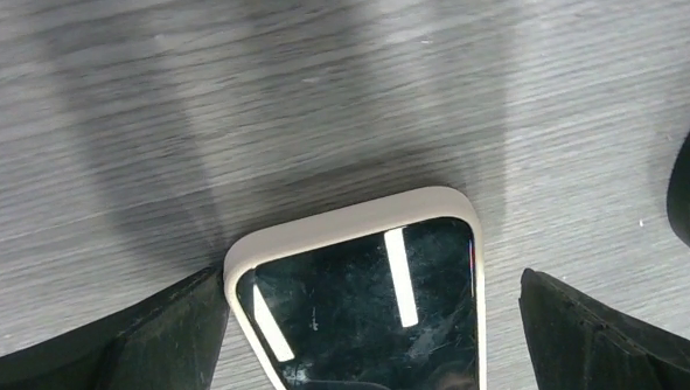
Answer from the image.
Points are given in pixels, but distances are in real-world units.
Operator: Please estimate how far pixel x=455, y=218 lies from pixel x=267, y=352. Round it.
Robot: Roughly 7 cm.
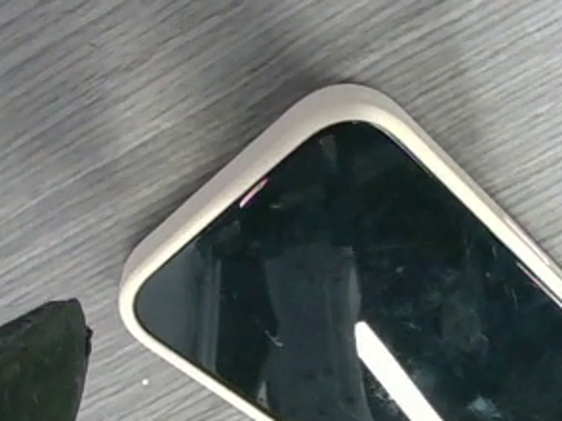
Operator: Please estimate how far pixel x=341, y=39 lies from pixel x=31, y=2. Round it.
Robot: Roughly 6 cm.
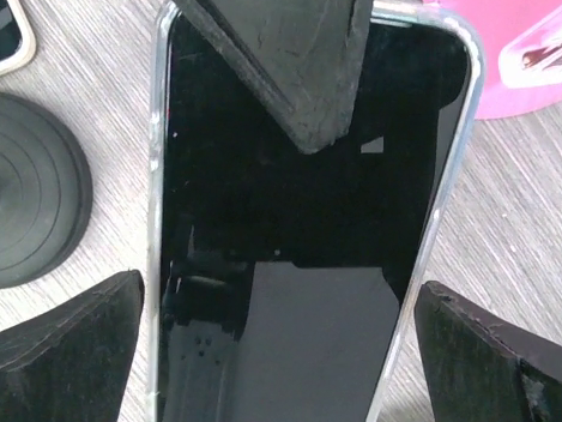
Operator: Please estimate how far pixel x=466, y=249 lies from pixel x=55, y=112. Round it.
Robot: Roughly 26 cm.
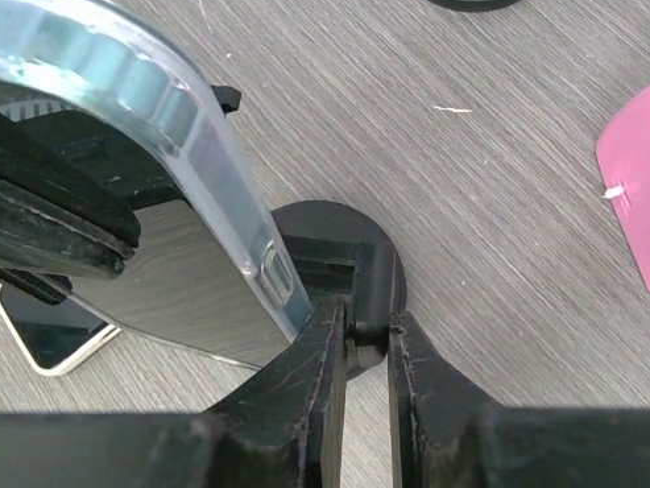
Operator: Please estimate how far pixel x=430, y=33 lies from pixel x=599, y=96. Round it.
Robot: Roughly 12 cm.
